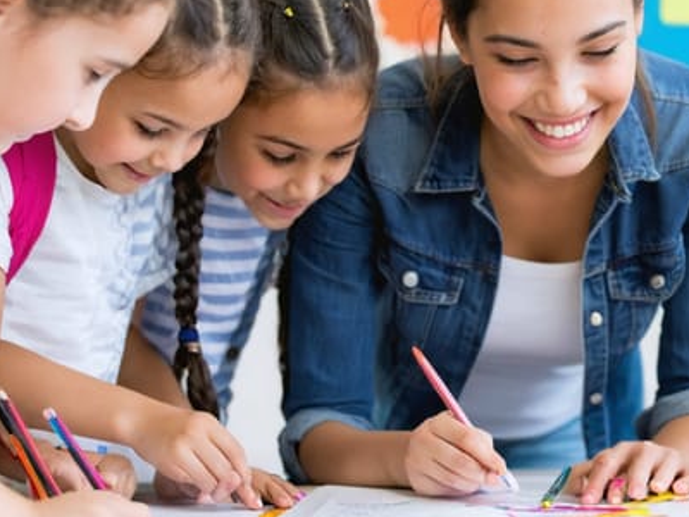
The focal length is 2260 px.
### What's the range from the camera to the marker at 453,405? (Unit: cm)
172.6 cm

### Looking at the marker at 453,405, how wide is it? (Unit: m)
0.009 m

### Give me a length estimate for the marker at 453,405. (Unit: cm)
13.4 cm

